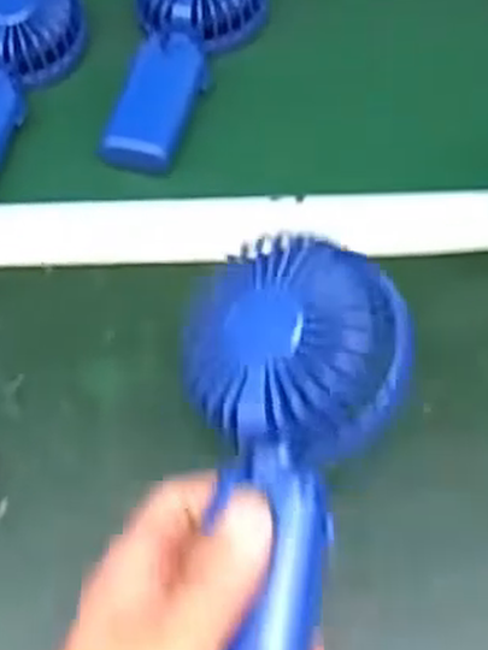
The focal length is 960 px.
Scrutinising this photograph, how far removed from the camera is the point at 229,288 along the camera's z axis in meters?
0.384

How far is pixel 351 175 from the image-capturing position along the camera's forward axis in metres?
1.078

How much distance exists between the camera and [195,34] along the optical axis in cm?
59.7

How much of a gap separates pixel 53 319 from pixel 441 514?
22.0 centimetres

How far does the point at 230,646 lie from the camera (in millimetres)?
335

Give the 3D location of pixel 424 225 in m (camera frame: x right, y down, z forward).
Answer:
(0.101, -0.057, 0.552)

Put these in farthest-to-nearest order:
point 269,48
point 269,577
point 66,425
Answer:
point 269,48 → point 66,425 → point 269,577

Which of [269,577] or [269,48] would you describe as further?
[269,48]

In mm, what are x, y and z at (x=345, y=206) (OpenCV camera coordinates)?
(58, -69, 560)

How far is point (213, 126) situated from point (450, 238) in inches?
21.98

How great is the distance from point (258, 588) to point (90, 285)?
241mm

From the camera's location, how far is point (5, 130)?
0.575 m

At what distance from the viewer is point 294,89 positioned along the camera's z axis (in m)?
1.047

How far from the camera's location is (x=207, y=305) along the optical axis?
387 millimetres

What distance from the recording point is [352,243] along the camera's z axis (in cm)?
53.5

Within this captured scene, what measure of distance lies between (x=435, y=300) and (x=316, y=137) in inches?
22.64

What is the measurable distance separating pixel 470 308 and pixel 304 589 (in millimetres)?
224

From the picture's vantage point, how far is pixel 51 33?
0.589 metres

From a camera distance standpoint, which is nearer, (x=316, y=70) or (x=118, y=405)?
(x=118, y=405)

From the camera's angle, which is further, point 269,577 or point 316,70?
point 316,70

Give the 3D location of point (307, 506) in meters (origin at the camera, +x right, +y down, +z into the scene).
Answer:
(0.022, 0.063, 0.356)

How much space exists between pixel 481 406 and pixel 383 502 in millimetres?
72

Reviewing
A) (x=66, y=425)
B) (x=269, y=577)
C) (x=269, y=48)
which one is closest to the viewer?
(x=269, y=577)
